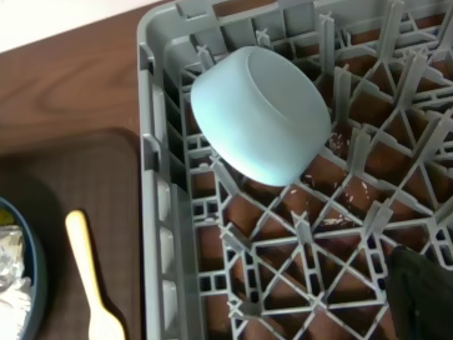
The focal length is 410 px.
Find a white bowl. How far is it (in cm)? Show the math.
Position in the image: (260, 115)
Edges: (214, 66), (310, 163)
Apparent span = sqrt((310 - 214)**2 + (163 - 66)**2) = 136 px
True span ~ 10.4 cm
Depth = focal length * true span / apparent span = 410 * 10.4 / 136 = 31.4 cm
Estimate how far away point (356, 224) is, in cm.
33.5
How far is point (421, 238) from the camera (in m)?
0.317
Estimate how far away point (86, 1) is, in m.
0.515
